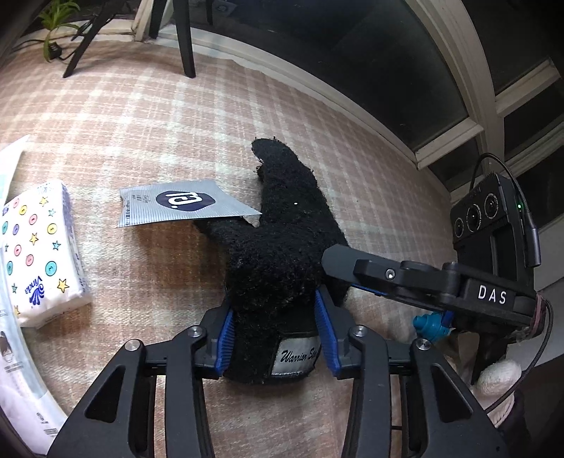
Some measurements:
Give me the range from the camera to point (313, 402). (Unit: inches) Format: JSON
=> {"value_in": 5.4}
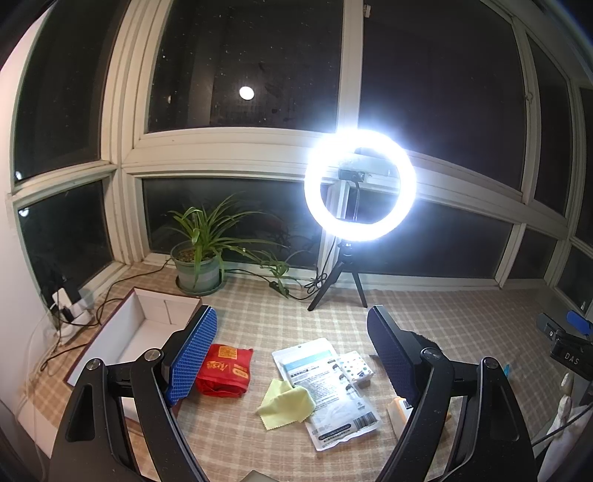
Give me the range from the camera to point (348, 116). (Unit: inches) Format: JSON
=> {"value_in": 20.6}
